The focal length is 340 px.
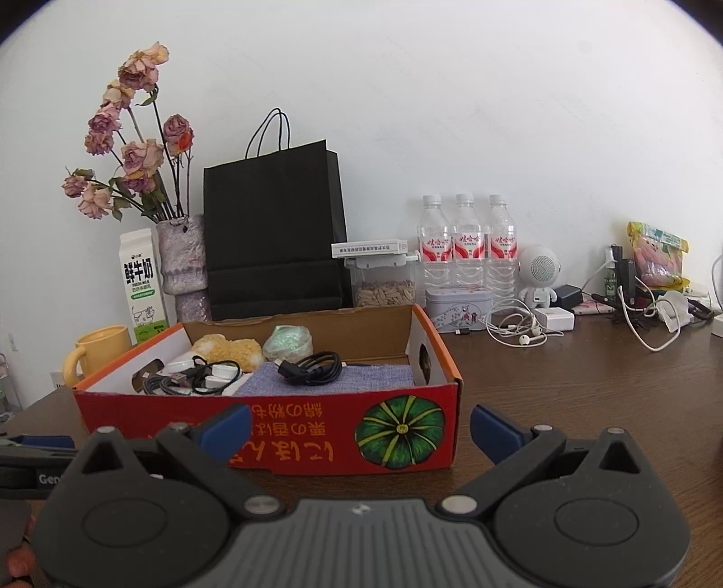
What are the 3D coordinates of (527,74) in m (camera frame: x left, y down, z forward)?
(-0.346, -0.531, 0.493)

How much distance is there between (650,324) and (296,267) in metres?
0.649

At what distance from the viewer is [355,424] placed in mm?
209

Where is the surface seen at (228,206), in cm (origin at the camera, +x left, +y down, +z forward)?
(24.1, -21.6, 54.4)

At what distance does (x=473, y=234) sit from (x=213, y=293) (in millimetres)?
488

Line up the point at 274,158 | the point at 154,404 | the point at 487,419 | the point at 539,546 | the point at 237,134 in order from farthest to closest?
the point at 237,134 > the point at 274,158 > the point at 154,404 > the point at 487,419 > the point at 539,546

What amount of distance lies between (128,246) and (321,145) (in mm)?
411

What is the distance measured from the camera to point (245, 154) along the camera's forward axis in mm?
611

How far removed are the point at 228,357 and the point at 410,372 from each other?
202 millimetres

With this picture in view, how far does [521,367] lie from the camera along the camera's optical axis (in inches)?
14.72

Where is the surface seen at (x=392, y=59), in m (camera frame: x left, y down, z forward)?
(-0.060, -0.545, 0.523)

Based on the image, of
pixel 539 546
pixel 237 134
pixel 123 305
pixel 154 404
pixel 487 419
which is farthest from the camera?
pixel 123 305

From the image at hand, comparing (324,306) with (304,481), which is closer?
(304,481)

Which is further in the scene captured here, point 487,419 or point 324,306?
point 324,306

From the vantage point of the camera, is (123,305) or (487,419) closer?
(487,419)

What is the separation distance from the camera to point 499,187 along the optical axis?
575 mm

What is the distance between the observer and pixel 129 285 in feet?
1.729

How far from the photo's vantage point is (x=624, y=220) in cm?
54.8

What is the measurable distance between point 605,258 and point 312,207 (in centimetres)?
61.0

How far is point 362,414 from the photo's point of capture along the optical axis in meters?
0.206

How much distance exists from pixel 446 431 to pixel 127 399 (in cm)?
23.7

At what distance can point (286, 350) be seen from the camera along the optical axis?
0.372 metres

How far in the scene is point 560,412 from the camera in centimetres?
26.9
